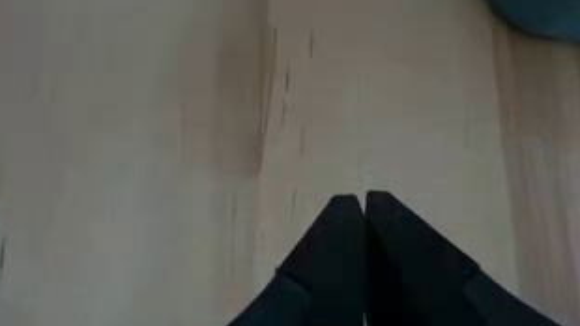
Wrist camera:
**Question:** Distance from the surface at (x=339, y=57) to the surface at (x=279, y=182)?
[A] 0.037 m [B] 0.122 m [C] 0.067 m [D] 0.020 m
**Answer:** [C] 0.067 m

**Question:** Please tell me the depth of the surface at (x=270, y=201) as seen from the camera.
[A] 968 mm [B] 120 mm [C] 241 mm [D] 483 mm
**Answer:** [C] 241 mm

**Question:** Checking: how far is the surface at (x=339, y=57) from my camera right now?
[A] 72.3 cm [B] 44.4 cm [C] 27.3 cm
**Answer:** [C] 27.3 cm

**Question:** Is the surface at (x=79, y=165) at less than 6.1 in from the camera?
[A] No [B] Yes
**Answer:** [A] No

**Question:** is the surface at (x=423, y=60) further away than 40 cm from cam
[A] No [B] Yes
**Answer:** [A] No

